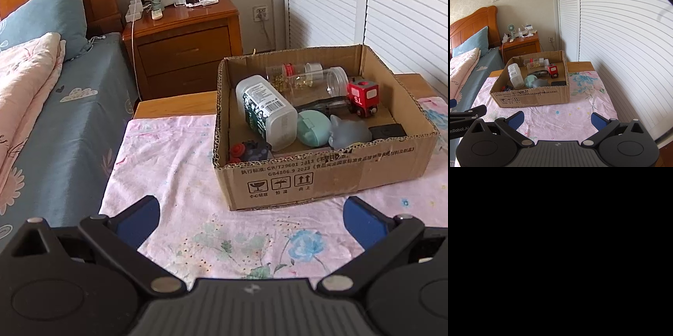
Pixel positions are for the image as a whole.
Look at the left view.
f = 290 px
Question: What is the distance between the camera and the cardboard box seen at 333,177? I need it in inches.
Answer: 11.8 in

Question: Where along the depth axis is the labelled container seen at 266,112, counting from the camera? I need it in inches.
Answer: 13.2 in

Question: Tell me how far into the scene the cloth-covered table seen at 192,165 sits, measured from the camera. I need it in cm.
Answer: 39.3 cm

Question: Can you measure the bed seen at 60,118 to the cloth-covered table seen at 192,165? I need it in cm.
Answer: 54.2 cm

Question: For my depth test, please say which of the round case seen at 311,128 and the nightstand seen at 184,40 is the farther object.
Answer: the nightstand

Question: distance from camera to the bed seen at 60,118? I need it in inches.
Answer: 26.9 in

